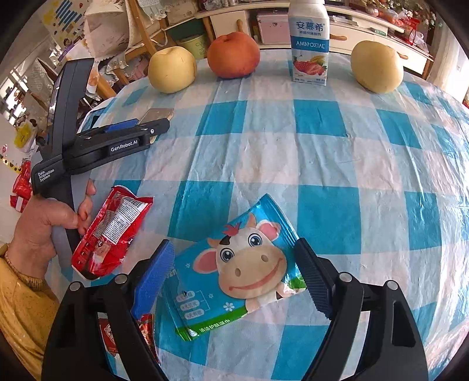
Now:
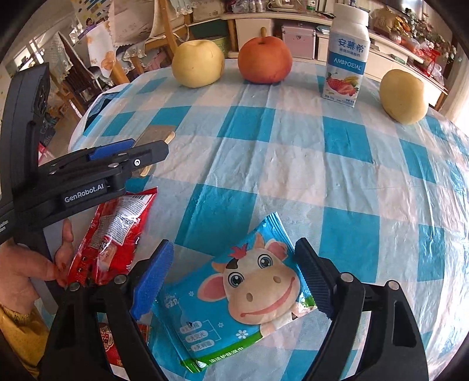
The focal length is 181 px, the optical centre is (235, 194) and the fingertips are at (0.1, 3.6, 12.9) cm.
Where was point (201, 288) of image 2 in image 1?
[196, 261]
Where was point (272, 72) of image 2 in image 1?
[241, 66]
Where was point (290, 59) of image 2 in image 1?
[258, 50]
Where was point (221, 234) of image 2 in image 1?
[205, 222]
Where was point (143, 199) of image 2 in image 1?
[139, 207]
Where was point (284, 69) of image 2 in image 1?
[252, 60]
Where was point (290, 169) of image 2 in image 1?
[263, 155]
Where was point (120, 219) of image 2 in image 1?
[117, 222]
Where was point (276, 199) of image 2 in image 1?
[251, 184]
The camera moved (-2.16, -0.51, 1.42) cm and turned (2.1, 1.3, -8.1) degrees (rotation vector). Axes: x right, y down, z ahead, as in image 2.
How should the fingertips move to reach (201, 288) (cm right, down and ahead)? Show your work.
Match in image 1: (196, 261)
Lens distortion: too large to triangulate
Depth ≈ 9.9 cm
Right of the camera ≈ -2.1 cm
Down from the camera ≈ 5.8 cm
Offset = (right, down, depth) − fingertips = (-2.1, 5.8, 9.9) − (0.1, 3.6, 12.9) = (-2.2, 2.2, -3.0) cm
Would closing now pinch that exact spot? maybe
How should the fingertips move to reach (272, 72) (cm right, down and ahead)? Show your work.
Match in image 1: (241, 66)
Lens distortion: too large to triangulate
Depth ≈ 19.2 cm
Right of the camera ≈ 4.8 cm
Down from the camera ≈ -15.7 cm
Offset = (right, down, depth) − fingertips = (4.8, -15.7, 19.2) − (0.1, 3.6, 12.9) = (4.7, -19.3, 6.3) cm
Would closing now pinch that exact spot? no
